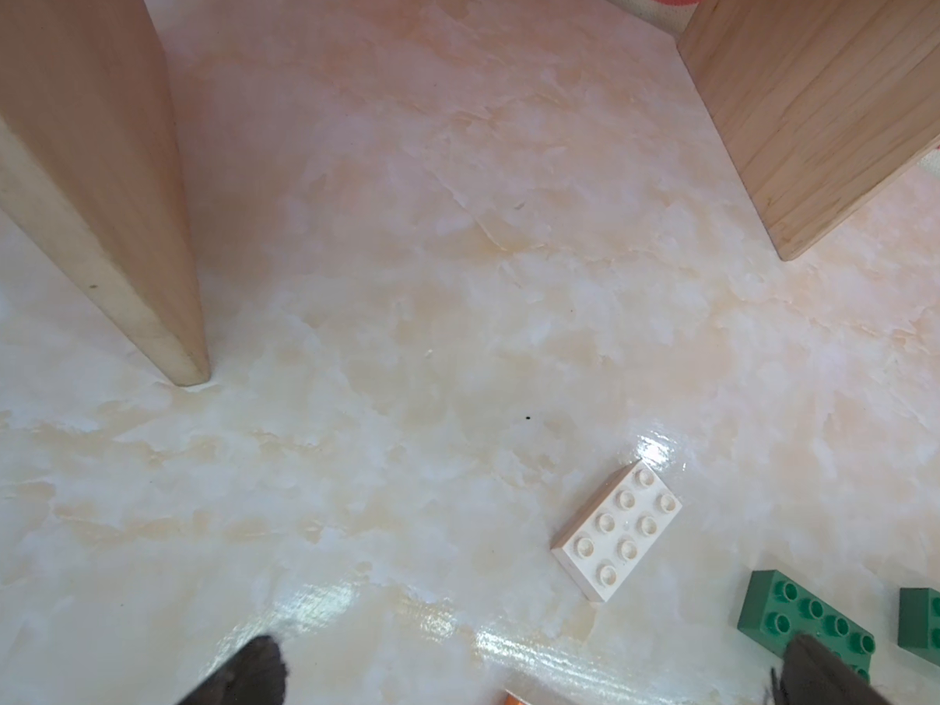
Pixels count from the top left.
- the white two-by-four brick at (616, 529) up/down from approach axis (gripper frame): Down: 0.098 metres
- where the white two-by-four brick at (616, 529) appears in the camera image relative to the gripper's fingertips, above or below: Above
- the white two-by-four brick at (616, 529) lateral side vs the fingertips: Right
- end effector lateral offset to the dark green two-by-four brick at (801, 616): Right: 0.137 metres
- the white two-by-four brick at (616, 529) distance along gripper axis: 0.134 metres
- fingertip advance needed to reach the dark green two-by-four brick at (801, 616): 0.123 metres
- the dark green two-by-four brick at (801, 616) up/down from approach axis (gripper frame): Down: 0.144 metres
